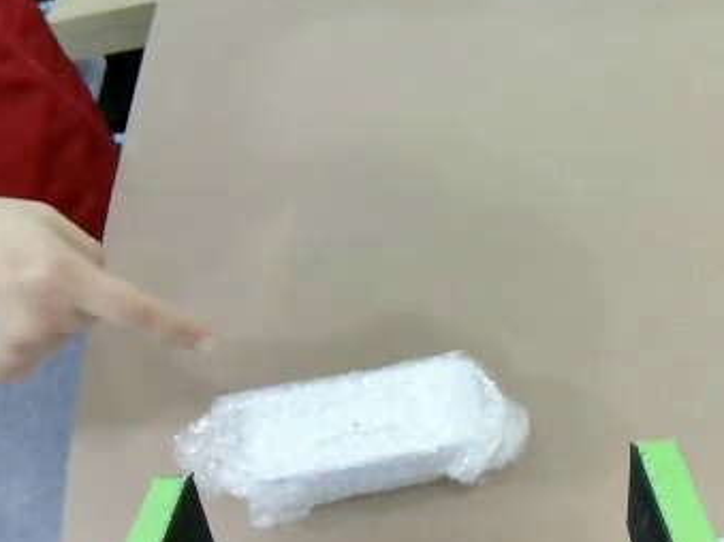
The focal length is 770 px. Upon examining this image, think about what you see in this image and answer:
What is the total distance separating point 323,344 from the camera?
51.4 centimetres

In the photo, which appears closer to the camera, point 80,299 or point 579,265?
point 80,299

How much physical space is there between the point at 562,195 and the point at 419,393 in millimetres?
198

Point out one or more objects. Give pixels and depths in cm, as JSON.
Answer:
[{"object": "loose bubble-wrapped clock", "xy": [353, 436], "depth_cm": 40.6}]

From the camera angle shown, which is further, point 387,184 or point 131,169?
point 131,169

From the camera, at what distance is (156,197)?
0.582 m

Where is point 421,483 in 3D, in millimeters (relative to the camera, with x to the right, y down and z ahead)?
(36, 132, 468)

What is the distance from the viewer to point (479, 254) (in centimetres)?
51.9

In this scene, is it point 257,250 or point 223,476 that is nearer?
point 223,476

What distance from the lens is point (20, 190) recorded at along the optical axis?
66.4 cm

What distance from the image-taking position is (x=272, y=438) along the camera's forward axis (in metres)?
0.413

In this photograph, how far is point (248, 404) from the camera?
42.4 cm

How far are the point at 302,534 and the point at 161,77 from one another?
0.389 meters

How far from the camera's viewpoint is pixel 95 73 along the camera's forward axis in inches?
69.11

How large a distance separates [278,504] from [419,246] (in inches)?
7.88

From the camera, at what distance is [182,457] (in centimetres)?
41.4

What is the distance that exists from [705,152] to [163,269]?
1.326ft

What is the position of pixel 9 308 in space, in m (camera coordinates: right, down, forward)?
(-0.168, 0.018, 0.343)
